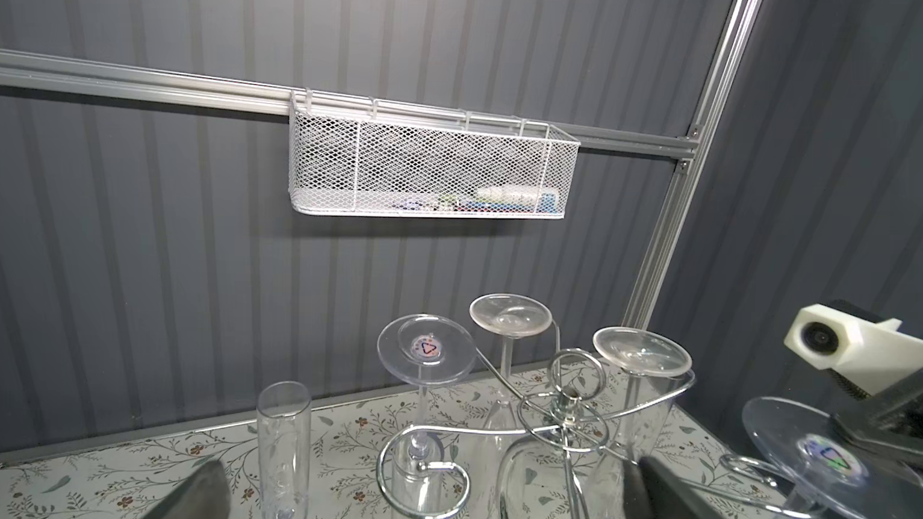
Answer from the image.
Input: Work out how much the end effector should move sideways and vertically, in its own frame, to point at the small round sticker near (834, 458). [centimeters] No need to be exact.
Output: 19cm to the right, 8cm down
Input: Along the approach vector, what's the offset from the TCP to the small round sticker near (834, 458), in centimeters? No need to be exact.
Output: around 6cm
